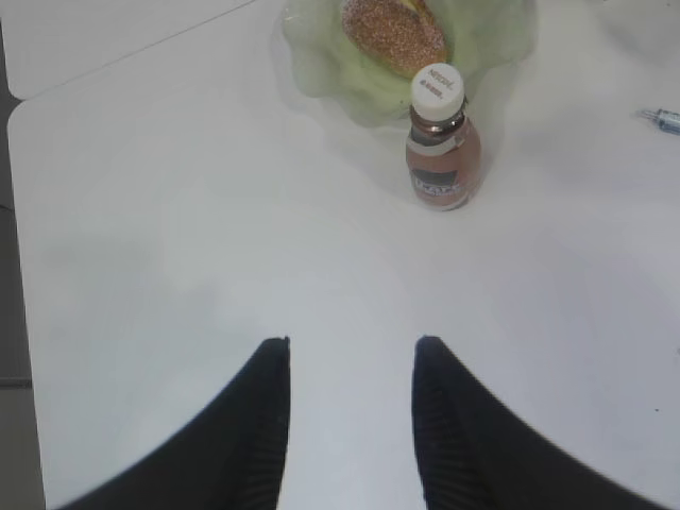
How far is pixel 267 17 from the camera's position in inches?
22.28

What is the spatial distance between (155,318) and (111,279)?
6.7 cm

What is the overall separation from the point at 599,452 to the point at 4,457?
84.7 centimetres

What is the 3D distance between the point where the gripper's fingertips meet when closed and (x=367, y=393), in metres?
0.332

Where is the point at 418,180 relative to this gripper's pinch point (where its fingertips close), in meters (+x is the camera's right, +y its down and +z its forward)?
(0.058, -0.077, 0.288)

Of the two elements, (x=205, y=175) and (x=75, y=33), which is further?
(x=75, y=33)

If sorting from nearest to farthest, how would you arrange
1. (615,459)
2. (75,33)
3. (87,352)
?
(615,459) → (87,352) → (75,33)

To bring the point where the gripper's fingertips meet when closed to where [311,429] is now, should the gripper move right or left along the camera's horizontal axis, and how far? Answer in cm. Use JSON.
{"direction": "left", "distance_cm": 2.7}

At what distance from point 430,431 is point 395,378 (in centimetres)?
34.5

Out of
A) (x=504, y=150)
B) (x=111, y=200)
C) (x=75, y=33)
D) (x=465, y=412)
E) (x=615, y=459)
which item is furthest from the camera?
(x=75, y=33)

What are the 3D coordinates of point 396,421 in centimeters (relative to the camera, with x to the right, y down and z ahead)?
(4.5, 14.9, 42.6)

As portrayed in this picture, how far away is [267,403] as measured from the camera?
0.089 meters

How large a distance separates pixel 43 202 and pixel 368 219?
0.362 metres

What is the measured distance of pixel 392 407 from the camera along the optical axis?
43.0 centimetres

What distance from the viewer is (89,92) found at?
59.8 centimetres

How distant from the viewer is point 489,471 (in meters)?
0.070

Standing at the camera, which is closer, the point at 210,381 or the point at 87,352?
the point at 210,381

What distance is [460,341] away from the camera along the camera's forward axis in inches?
16.94

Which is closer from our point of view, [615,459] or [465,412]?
[465,412]

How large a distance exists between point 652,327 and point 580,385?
0.070m

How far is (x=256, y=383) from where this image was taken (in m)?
0.095

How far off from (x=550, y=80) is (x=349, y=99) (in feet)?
0.595

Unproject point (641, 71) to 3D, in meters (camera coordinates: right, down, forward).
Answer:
(0.259, -0.144, 0.455)

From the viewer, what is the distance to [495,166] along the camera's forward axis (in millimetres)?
463

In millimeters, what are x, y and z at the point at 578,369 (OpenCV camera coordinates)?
(182, 101, 405)

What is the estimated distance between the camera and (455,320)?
435 millimetres

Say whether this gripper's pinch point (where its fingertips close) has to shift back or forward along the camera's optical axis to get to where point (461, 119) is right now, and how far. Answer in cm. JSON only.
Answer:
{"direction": "forward", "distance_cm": 22.0}
